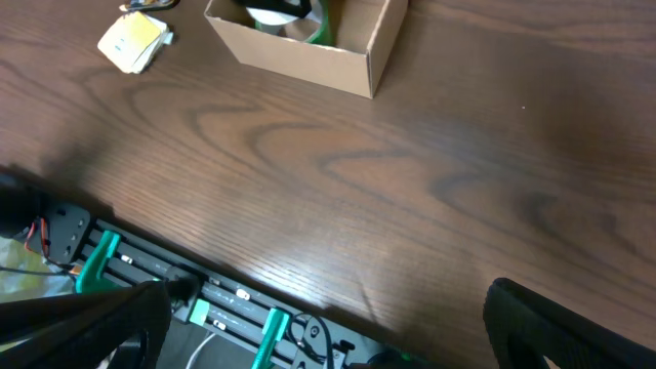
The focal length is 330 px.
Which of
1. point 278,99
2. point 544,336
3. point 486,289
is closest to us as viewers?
point 544,336

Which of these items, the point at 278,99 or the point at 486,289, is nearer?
the point at 486,289

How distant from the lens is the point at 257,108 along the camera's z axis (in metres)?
0.43

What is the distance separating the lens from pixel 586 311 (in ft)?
1.06

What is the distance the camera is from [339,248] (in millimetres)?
377

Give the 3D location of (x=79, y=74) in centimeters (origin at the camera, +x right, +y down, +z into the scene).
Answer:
(-37.2, -16.5, 49.9)

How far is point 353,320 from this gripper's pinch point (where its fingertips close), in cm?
28.8

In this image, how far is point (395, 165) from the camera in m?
0.39

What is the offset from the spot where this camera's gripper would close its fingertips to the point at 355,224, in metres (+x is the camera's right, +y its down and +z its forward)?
(0.035, 0.013, 0.285)

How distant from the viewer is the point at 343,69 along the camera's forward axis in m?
0.36

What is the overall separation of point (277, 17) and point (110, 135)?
307 mm

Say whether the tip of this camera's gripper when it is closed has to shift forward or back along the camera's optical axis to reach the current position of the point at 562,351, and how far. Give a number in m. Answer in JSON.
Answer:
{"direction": "back", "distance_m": 0.030}

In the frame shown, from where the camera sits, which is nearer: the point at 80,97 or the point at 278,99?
the point at 278,99

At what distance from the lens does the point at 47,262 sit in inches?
16.08

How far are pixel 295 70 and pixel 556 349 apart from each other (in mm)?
393

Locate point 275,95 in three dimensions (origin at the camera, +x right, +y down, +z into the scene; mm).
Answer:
(-65, -114, 434)

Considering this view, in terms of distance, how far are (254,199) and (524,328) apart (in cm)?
35.6

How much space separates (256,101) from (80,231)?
0.27m

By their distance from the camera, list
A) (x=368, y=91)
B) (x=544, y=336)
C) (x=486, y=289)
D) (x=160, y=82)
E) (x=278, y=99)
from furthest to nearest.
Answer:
(x=160, y=82) → (x=278, y=99) → (x=368, y=91) → (x=486, y=289) → (x=544, y=336)

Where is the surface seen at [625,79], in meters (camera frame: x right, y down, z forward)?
(0.333, -0.115, 0.365)

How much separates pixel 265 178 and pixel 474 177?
0.24 m

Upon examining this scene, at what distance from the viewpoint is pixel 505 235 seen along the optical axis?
1.150 ft

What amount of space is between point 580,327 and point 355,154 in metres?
0.34

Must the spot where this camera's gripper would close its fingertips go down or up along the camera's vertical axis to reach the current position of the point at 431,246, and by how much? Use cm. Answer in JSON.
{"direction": "down", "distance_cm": 3.4}

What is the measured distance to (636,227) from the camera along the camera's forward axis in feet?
1.09

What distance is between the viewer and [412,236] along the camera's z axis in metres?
0.37

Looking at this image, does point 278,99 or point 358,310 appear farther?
point 278,99
